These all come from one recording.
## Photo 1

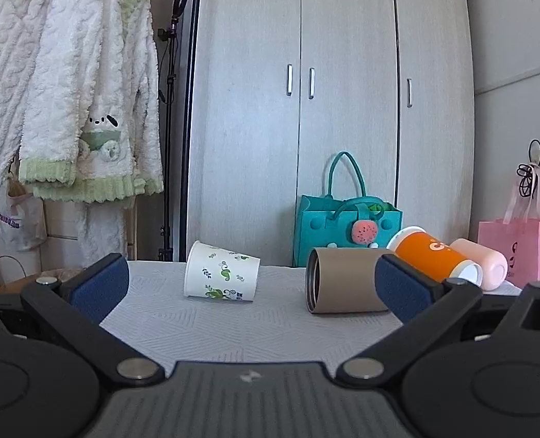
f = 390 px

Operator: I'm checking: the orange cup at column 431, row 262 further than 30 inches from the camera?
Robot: no
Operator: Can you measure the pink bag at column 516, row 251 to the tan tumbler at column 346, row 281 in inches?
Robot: 34.6 inches
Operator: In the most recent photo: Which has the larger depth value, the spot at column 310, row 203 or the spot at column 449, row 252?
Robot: the spot at column 310, row 203
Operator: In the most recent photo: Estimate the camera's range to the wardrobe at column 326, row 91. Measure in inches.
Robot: 46.2 inches
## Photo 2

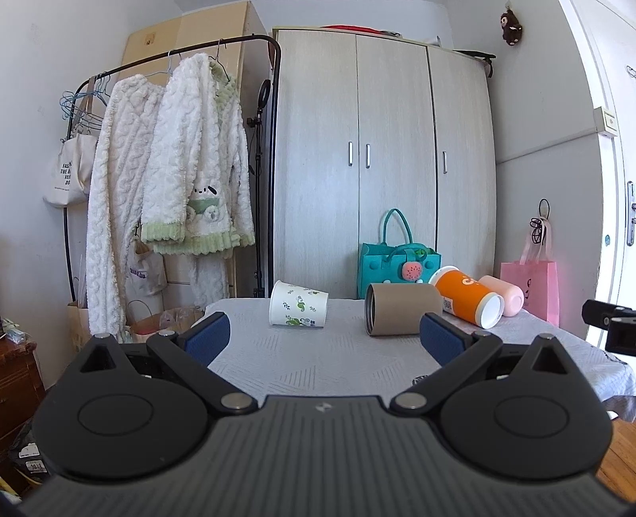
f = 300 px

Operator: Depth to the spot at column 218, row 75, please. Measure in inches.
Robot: 34.0 inches
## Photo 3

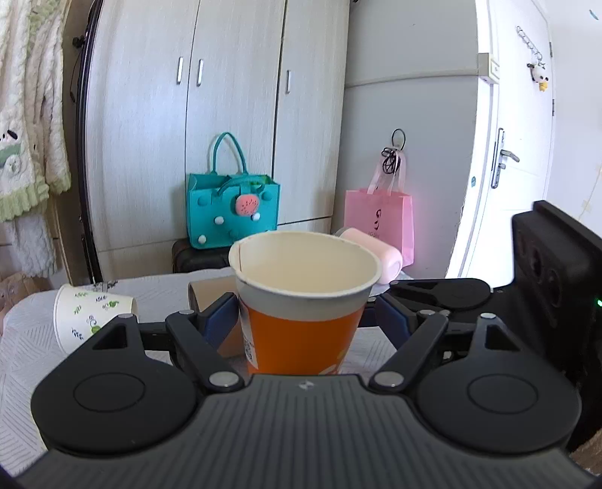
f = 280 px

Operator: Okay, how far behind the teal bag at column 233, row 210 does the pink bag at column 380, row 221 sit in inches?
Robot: 7.6 inches
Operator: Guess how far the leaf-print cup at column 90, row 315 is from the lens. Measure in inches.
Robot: 7.4 inches
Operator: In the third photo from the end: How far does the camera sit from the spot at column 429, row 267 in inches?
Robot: 18.9 inches
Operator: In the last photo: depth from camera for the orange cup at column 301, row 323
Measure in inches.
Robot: 4.8 inches
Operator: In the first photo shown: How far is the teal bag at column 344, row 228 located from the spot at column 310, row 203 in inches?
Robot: 6.5 inches
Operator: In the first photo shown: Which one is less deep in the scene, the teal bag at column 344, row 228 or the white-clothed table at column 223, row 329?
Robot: the white-clothed table
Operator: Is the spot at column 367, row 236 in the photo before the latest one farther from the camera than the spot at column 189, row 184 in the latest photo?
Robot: yes
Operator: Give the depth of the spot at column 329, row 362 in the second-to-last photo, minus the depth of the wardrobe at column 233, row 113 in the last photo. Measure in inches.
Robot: -23.5 inches
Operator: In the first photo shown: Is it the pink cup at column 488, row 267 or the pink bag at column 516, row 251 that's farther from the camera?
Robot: the pink bag
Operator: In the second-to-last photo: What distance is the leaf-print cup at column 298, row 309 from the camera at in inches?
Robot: 16.5 inches
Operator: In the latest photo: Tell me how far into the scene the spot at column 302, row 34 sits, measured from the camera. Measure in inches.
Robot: 37.5 inches
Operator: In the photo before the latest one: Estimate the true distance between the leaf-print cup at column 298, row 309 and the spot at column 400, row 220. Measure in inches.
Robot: 34.2 inches
